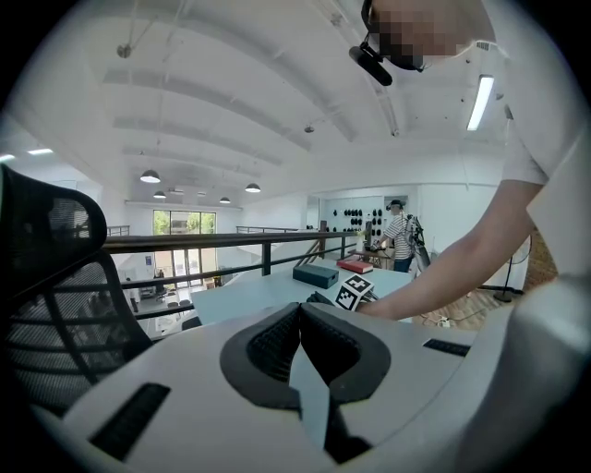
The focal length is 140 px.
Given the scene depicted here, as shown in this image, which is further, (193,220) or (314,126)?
(193,220)

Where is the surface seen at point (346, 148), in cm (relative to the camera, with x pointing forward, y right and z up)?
(339.0, 138.9, 240.6)

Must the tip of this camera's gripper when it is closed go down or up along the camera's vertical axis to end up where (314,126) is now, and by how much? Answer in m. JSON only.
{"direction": "up", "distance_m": 2.722}

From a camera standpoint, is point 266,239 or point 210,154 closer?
point 266,239

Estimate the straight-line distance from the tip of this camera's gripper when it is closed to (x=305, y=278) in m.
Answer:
0.701

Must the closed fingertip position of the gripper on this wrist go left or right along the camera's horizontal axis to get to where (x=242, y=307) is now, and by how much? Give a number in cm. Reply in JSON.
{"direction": "left", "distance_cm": 22.5}

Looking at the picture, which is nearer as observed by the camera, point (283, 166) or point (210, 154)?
point (210, 154)

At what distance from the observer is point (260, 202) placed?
19.324 ft

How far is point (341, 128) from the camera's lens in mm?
2709

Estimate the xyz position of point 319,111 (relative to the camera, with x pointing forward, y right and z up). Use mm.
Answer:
(2386, 498, 2644)

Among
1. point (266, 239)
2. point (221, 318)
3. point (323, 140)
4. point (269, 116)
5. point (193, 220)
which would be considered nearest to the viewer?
point (221, 318)

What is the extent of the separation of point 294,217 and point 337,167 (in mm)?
2145

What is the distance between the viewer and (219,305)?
0.489m

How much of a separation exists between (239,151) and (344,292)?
4627 millimetres

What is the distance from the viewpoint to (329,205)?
17.866ft

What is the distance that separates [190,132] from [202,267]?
19.633ft

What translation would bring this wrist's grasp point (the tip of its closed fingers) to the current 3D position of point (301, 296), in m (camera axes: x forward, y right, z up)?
(0.516, 0.015, -0.236)

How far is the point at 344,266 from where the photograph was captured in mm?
1053

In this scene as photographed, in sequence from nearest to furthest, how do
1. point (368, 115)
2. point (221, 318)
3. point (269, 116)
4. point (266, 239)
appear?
point (221, 318), point (266, 239), point (368, 115), point (269, 116)

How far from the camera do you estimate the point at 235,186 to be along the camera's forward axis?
6.048 meters

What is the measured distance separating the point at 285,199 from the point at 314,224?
1490 millimetres

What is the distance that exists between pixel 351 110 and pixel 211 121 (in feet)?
10.428

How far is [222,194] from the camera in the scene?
19.295 ft

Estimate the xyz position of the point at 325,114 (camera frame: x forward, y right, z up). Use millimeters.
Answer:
(2291, 588, 2465)

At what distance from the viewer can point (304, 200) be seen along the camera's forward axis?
178.13 inches

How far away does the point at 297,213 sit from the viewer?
4.704 metres

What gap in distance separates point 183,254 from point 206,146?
17.393 ft
